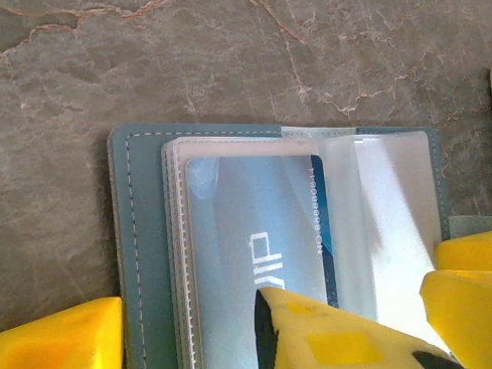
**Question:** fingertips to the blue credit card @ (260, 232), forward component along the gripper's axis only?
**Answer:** 2.2 centimeters

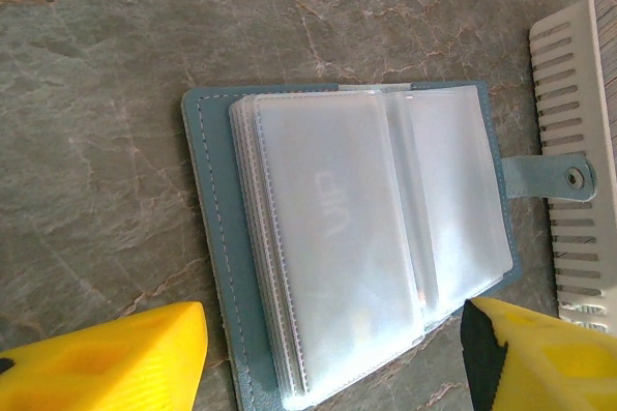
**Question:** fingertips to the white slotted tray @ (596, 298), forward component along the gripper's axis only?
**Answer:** 10.1 centimeters

